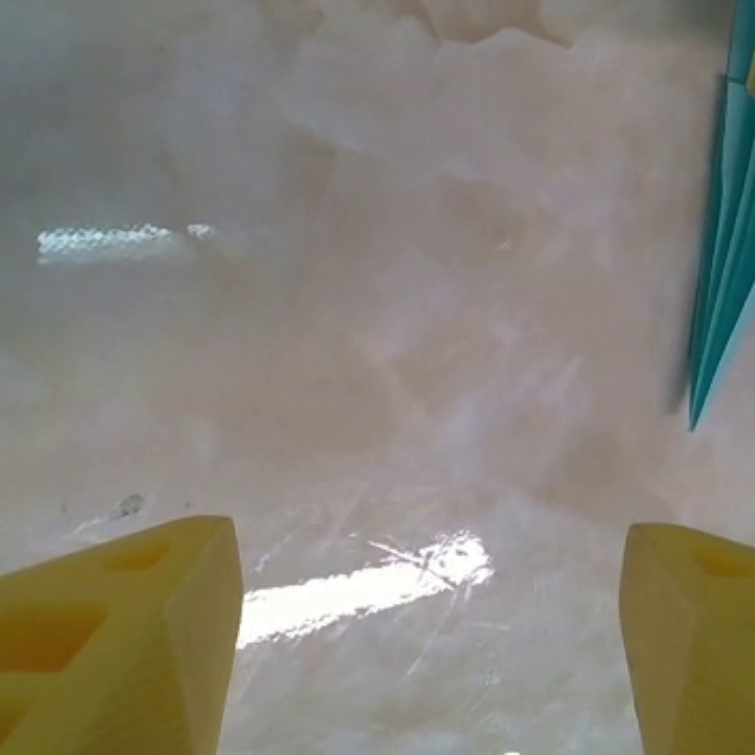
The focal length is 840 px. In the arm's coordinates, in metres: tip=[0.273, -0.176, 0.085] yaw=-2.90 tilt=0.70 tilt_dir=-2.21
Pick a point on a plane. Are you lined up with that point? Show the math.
Plane: pixel (741, 251)
Going straight down, the gripper lands at: (220, 427)
Error right in the picture ≈ 0.136 m
Error up in the picture ≈ 0.031 m
Picture right, in the arm's axes = (cos(yaw), sin(yaw)) = (cos(-2.90), sin(-2.90)) = (-0.971, -0.239)
Picture up, in the arm's axes = (-sin(yaw), cos(yaw)) = (0.239, -0.971)
Move = error right × picture right + error up × picture up = 0.136 × (-0.971, -0.239) + 0.031 × (0.239, -0.971) = (-0.125, -0.063) m
New position = tip + move = (0.273, -0.176) + (-0.125, -0.063) = (0.148, -0.239) m
Length of the move = √((-0.125)² + (-0.063)²) = 0.140 m
Lined up (within 0.02 m)? 0.140 ≥ 0.02, so no
